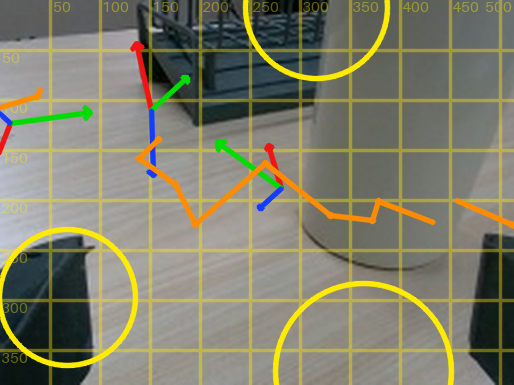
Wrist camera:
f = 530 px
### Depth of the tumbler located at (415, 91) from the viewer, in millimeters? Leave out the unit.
205

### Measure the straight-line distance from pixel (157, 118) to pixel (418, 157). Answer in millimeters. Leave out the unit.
209

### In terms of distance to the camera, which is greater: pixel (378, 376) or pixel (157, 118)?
pixel (157, 118)

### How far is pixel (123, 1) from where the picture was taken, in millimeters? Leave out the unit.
1745

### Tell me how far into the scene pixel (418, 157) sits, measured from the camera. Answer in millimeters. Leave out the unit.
219

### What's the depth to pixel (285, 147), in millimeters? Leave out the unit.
351

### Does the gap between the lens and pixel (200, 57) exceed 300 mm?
yes

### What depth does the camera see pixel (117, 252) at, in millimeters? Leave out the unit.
241

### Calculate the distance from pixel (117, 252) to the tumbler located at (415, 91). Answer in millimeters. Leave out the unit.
145

